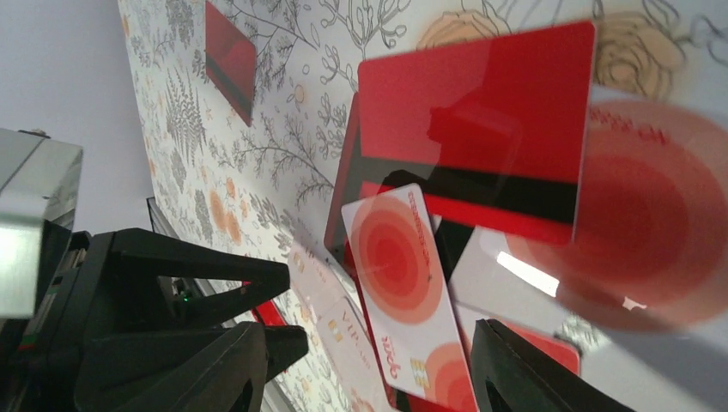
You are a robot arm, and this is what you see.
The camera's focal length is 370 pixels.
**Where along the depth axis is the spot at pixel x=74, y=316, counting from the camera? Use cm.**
12.8 cm.

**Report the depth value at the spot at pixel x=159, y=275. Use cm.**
16.8 cm.

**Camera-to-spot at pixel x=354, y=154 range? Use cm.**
15.9 cm.

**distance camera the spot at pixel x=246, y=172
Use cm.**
26.6 cm.

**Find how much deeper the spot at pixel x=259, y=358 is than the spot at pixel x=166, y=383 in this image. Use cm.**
2.9 cm.

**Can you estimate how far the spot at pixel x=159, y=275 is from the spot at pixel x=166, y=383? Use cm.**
12.2 cm.

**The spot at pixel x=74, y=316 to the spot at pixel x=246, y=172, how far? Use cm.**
15.3 cm.

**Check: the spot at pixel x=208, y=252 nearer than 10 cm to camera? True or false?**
False.

